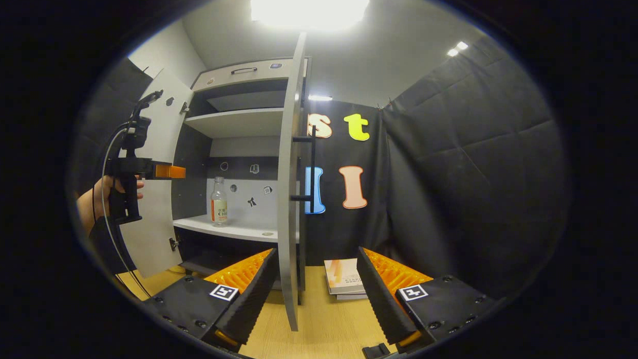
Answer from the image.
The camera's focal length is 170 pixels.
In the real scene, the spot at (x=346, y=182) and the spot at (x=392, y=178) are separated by 0.336 metres, point to point.
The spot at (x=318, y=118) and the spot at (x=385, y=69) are 1.182 metres apart.
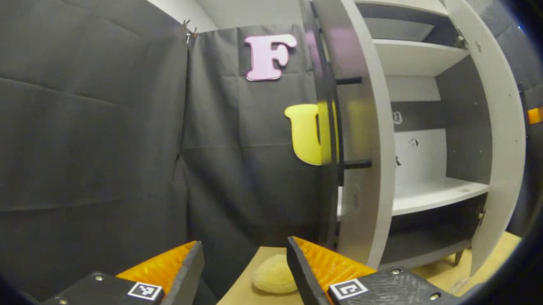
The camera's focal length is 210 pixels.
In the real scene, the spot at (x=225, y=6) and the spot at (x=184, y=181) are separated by 2.000 metres, point to point.
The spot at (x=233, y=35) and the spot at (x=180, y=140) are 0.717 metres apart.
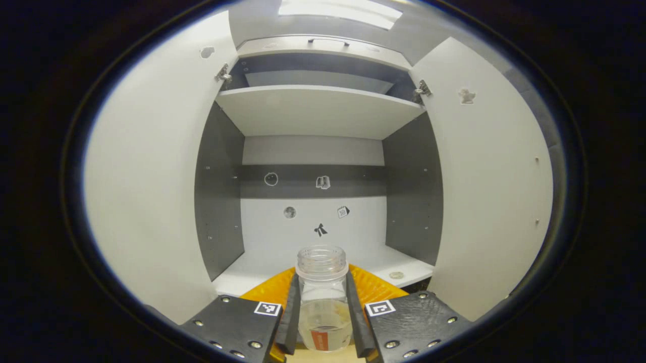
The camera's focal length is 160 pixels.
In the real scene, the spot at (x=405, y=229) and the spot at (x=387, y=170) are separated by 0.243 metres, point to point.
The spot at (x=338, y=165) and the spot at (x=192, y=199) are 0.444 metres apart.
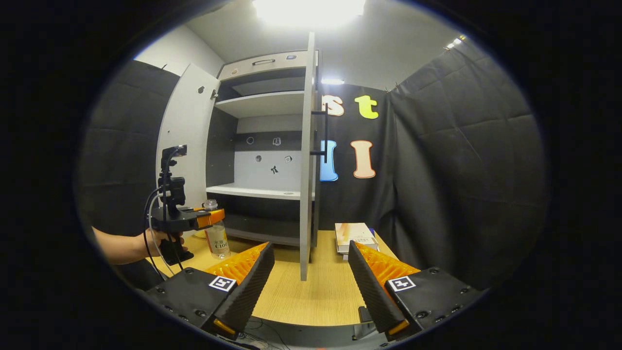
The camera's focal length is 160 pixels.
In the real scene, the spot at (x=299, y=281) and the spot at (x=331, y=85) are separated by 1.551 metres, point to point.
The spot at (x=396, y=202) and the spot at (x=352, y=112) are 0.874 metres apart.
